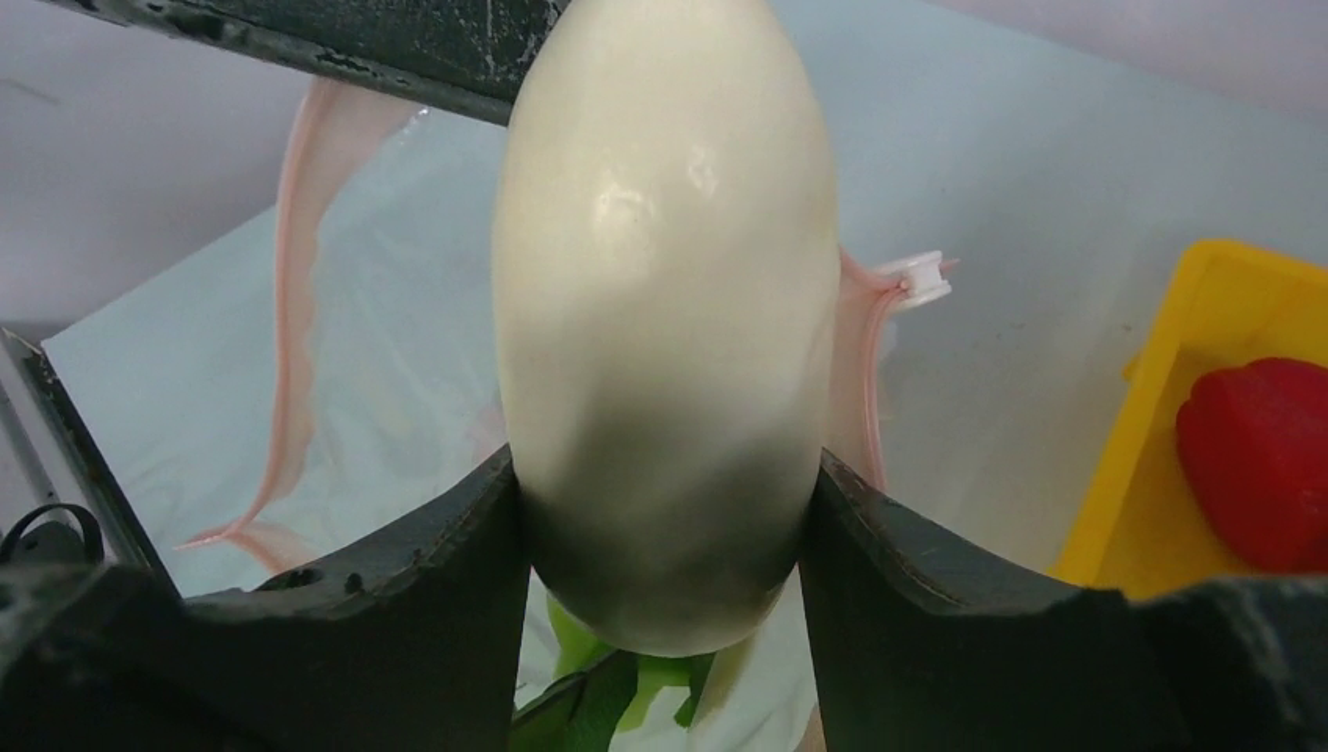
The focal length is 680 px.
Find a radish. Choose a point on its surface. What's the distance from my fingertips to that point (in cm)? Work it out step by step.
Where the fingertips would meet: pixel (667, 456), depth ≈ 14.9 cm
Radish: pixel (666, 314), depth ≈ 8.6 cm
Forward = object depth − fingertip depth = 8.6 − 14.9 = -6.3 cm
Right of the fingertips ≈ 0.0 cm
Down from the fingertips ≈ -2.5 cm
Distance = √(forward² + right² + down²) = √((-6.3)² + 0.0² + (-2.5)²) = 6.8 cm
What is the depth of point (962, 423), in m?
0.353
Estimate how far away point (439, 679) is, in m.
0.079
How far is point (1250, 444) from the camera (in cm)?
27.9
